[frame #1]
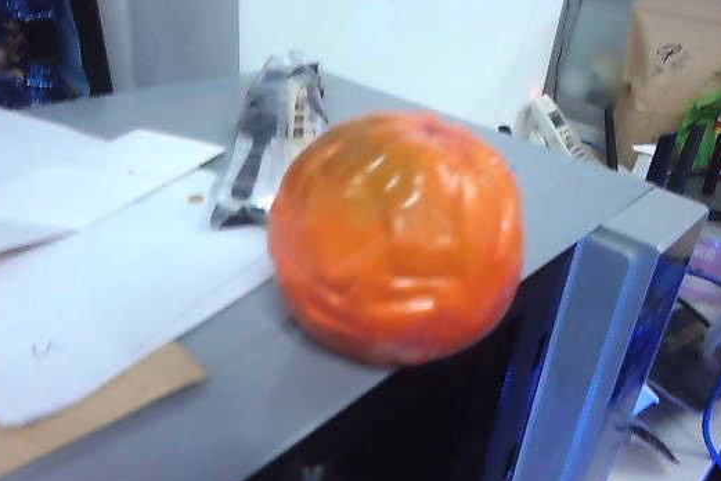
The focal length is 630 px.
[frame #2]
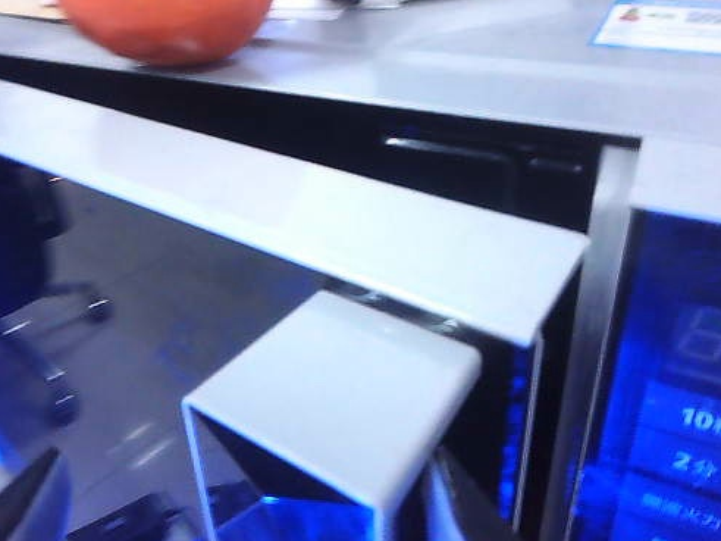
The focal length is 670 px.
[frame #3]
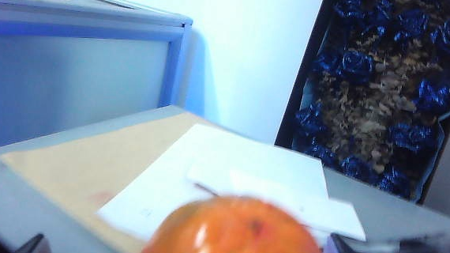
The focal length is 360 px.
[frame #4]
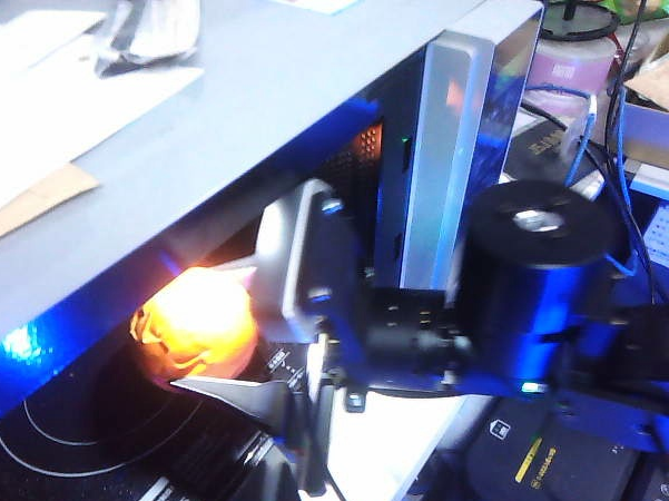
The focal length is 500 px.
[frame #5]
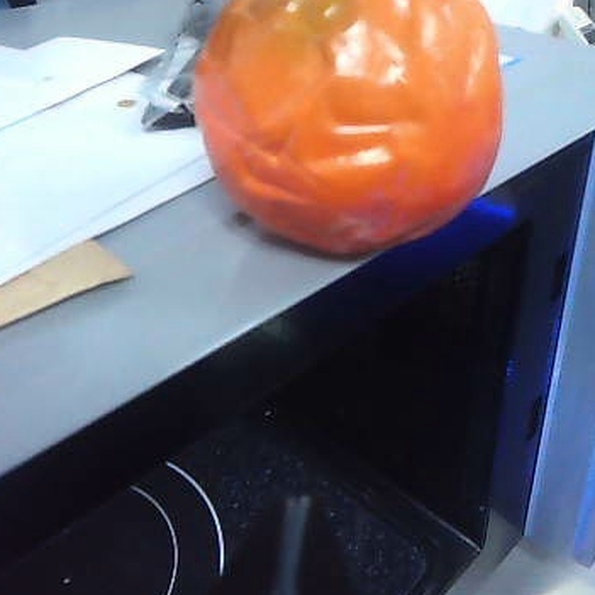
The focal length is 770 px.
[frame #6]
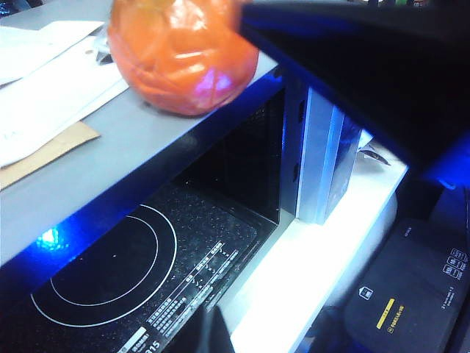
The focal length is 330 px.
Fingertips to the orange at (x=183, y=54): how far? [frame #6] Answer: About 11.0 cm
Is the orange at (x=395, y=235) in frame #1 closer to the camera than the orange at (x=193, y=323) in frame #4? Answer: Yep
